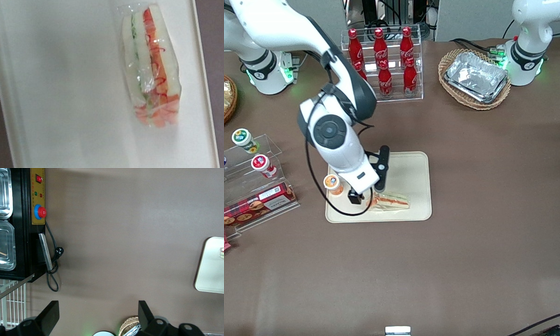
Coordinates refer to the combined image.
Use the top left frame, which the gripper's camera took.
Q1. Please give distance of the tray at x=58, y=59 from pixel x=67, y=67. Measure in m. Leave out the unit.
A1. 0.016

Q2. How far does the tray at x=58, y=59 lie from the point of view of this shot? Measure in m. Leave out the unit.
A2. 0.363

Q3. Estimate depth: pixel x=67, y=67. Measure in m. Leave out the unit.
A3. 0.362

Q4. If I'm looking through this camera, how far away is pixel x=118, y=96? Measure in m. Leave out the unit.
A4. 0.352

